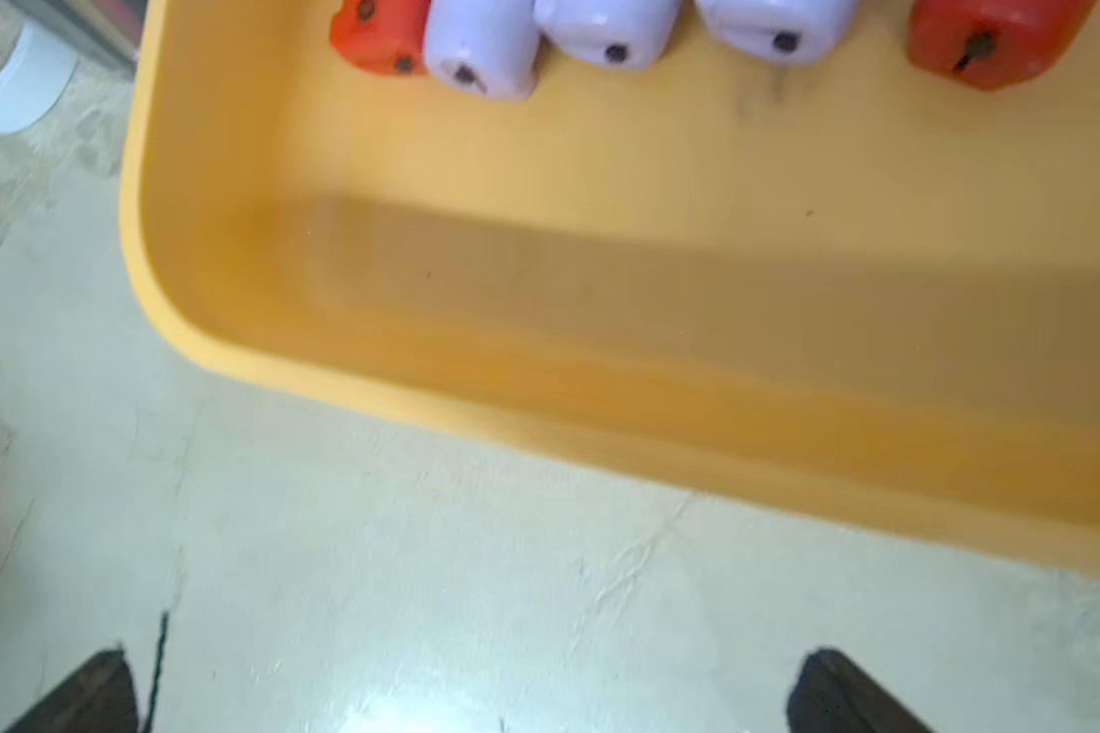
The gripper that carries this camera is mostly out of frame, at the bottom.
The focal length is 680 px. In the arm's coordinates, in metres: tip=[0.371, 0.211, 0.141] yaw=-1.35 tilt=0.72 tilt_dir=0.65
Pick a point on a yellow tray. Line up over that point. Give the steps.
Yellow tray: at (1060, 321)
Going straight down, the gripper lands at: (609, 560)
Gap right in the image: about 0.121 m
Gap up in the image: about 0.064 m
Image right, in the arm's axes = (cos(yaw), sin(yaw)) = (cos(-1.35), sin(-1.35)) = (0.219, -0.976)
Image up, in the arm's axes = (-sin(yaw), cos(yaw)) = (0.976, 0.219)
Move = gap right * image right + gap up * image up = 0.121 * (0.219, -0.976) + 0.064 * (0.976, 0.219) = (0.089, -0.104) m
Goal = tip + move = (0.371, 0.211) + (0.089, -0.104) = (0.460, 0.107) m
Distance to move = sqrt(0.089^2 + (-0.104)^2) = 0.137 m
Lined up before moving (within 0.02 m)? 0.137 >= 0.02, so no
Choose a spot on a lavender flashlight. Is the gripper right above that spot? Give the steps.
Lavender flashlight: at (610, 6)
Going straight down, the gripper lands at: (609, 560)
Gap right in the image: about 0.012 m
Gap up in the image: about 0.148 m
Image right, in the arm's axes = (cos(yaw), sin(yaw)) = (cos(-1.35), sin(-1.35)) = (0.219, -0.976)
Image up, in the arm's axes = (-sin(yaw), cos(yaw)) = (0.976, 0.219)
Move = gap right * image right + gap up * image up = 0.012 * (0.219, -0.976) + 0.148 * (0.976, 0.219) = (0.147, 0.021) m
Goal = tip + move = (0.371, 0.211) + (0.147, 0.021) = (0.518, 0.232) m
Distance to move = sqrt(0.147^2 + 0.021^2) = 0.148 m
Lined up (within 0.02 m)? 0.148 >= 0.02, so no
